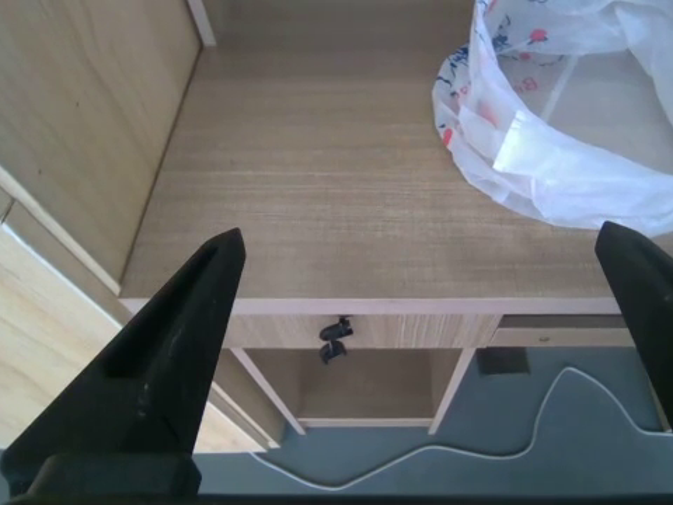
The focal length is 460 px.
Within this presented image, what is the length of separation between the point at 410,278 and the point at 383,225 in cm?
5.5

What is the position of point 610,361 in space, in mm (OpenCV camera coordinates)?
(625, 249, 987)

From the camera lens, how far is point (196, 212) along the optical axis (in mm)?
409

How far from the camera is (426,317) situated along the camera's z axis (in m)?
0.392

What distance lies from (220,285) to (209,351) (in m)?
0.016

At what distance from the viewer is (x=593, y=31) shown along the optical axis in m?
0.482

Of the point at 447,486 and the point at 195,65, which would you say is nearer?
the point at 195,65

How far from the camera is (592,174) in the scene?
280 mm

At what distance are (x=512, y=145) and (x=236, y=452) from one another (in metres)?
0.868

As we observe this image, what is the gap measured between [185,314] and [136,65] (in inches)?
14.85

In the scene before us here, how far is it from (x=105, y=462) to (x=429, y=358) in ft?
2.852

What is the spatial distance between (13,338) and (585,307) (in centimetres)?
47.9

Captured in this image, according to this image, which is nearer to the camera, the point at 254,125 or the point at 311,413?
the point at 254,125

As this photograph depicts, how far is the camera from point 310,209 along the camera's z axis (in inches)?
15.77

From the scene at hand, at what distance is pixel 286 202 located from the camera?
40.6 cm

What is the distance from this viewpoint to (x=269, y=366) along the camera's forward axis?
26.62 inches

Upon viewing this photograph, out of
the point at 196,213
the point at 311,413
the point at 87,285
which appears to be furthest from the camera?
the point at 311,413

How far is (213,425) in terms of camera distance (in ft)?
2.320

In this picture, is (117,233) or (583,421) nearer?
(117,233)

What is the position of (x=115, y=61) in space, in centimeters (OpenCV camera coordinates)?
(-17.0, -14.8, 37.5)

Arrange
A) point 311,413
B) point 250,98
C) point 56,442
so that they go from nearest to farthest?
point 56,442 → point 250,98 → point 311,413

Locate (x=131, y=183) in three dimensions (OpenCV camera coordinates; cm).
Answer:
(-16.8, -5.7, 39.7)

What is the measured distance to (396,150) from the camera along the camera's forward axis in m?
0.433
